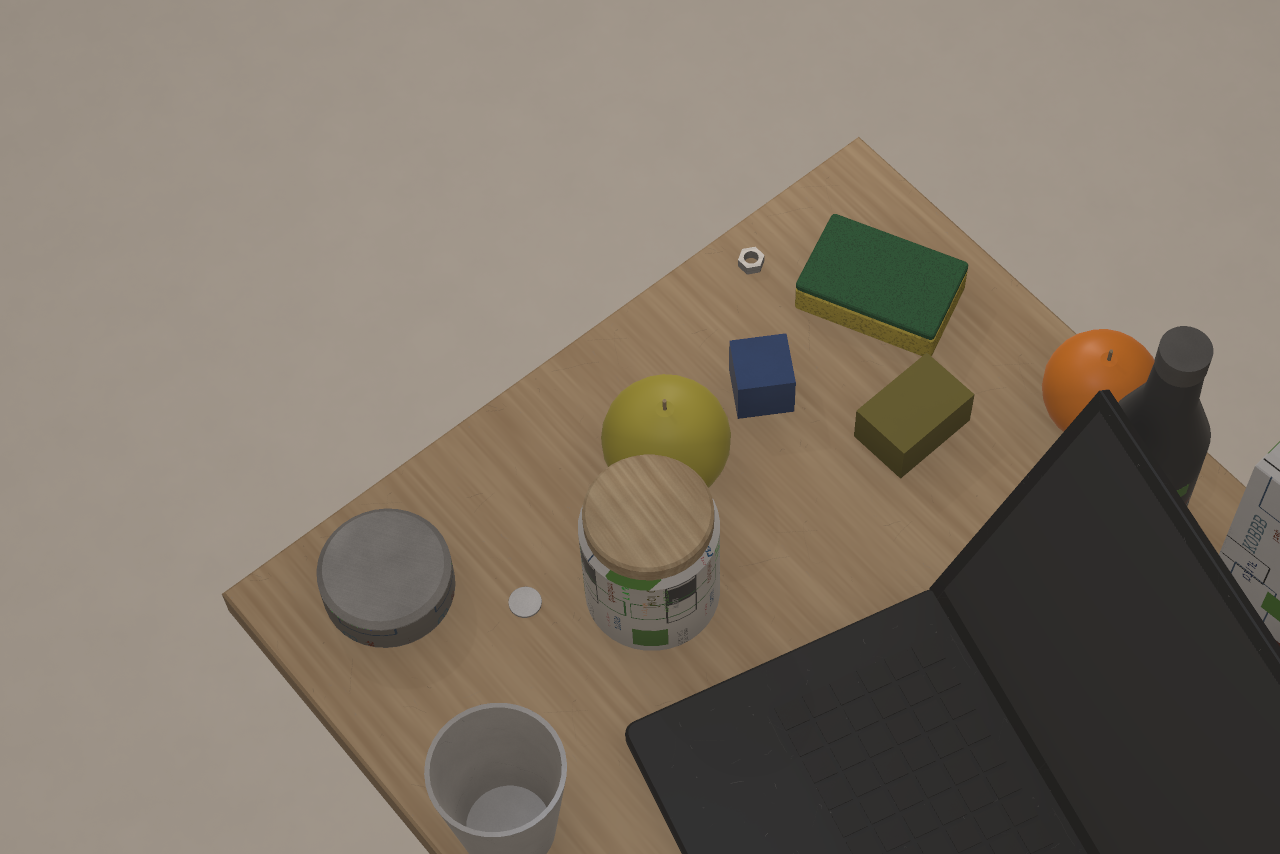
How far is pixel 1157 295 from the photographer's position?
2.712 m

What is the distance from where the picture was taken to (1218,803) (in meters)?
1.325

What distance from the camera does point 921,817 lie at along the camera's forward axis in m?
1.426

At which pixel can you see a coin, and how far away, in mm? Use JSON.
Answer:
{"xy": [525, 602], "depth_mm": 1516}

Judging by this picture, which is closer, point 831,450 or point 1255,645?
point 1255,645

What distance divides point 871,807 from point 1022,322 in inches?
14.52

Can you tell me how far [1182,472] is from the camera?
4.574 ft

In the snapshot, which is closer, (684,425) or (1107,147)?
(684,425)

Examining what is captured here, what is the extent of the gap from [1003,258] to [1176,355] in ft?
4.696

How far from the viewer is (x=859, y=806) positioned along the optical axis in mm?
1431

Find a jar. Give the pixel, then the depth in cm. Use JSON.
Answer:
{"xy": [650, 552], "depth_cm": 140.6}

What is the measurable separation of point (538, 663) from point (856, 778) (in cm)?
21.3

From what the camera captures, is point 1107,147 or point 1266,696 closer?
point 1266,696

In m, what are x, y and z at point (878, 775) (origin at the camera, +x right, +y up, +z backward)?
(0.144, -0.211, -1.441)

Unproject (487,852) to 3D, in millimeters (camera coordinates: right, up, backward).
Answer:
(-88, -246, -1380)

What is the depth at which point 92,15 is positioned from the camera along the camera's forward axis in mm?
2960

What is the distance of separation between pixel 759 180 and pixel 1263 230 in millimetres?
585

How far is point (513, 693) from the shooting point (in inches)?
58.55

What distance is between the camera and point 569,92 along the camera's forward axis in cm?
287.9
